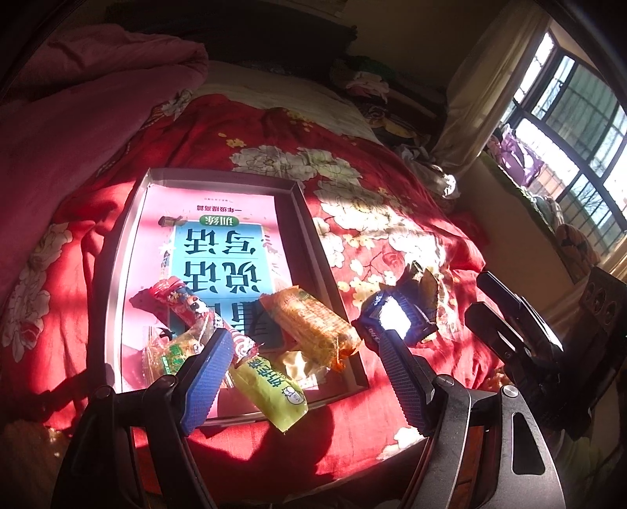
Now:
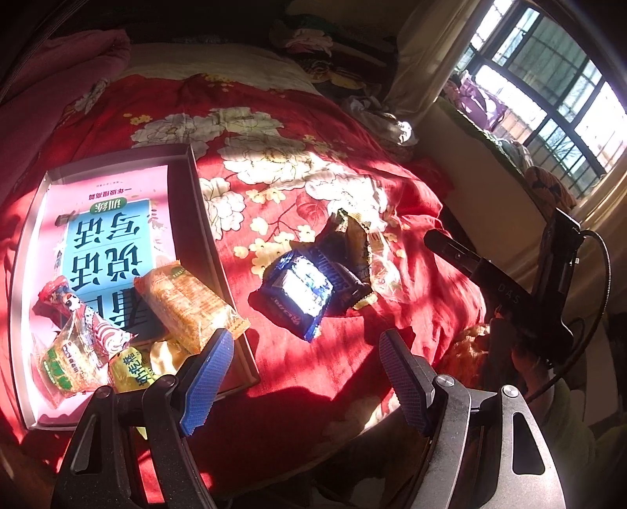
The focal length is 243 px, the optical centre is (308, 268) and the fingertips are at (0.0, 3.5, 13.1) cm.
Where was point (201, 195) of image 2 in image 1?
[315, 233]
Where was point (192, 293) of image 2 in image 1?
[322, 314]
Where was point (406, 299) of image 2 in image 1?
[458, 339]
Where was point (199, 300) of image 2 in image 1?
[330, 321]
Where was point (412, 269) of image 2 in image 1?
[461, 315]
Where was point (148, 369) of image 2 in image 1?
[280, 373]
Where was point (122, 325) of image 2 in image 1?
[243, 333]
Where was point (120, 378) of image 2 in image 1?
[245, 379]
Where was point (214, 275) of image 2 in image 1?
[328, 302]
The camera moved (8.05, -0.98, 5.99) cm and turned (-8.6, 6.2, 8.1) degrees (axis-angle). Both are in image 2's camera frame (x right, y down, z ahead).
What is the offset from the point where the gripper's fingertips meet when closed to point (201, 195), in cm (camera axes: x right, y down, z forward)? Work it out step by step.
In image 1: (315, 233)
Lens distortion: too large to triangulate
Depth ≈ 22.8 cm
Right of the camera ≈ -11.2 cm
Down from the camera ≈ -7.6 cm
Offset = (right, down, depth) - fingertips = (-11.2, -7.6, 22.8) - (0.0, 3.5, 13.1) = (-11.2, -11.1, 9.7) cm
Between the fingers? no
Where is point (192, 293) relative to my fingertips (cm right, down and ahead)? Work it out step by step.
In image 1: (322, 314)
Lens distortion: too large to triangulate
Depth ≈ 16.9 cm
Right of the camera ≈ -8.9 cm
Down from the camera ≈ 1.9 cm
Offset = (right, down, depth) - fingertips = (-8.9, 1.9, 16.9) - (0.0, 3.5, 13.1) = (-8.9, -1.6, 3.8) cm
Between the fingers? no
